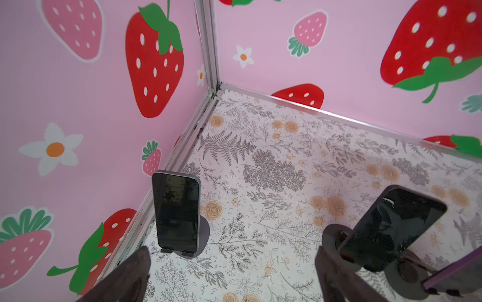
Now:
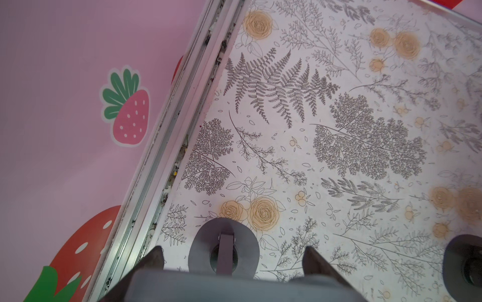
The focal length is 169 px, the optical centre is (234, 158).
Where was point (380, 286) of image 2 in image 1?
[282, 255]
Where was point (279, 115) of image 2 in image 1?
[225, 160]
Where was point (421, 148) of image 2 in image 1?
[303, 175]
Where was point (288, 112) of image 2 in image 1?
[230, 159]
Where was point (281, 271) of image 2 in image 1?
[221, 244]
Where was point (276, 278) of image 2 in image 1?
[218, 248]
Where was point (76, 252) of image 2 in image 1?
[112, 226]
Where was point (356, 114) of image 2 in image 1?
[265, 159]
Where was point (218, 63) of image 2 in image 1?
[197, 137]
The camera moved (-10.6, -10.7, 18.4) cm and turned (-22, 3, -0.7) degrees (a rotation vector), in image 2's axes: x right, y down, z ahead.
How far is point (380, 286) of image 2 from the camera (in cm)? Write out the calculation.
In image 1: (282, 255)
Lens distortion: small, but non-square pixels can throw off triangulation
Depth by eye: about 21.2 cm
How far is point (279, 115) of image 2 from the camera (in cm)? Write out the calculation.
In image 1: (225, 160)
Lens distortion: small
Without the rotation = (225, 160) rotated by (22, -3, 0.7) degrees = (215, 92)
Shift in x = 215 - 279 = -64 px
Pixels from centre = 215 - 234 = -19 px
Depth = (focal length * move right - pixels from centre * move ahead) / shift = (169 * (-10.6) - (-19) * 18.4) / (-64) = (-1791.4 - (-349.6)) / (-64) = -1441.8 / (-64) = 22.5 cm
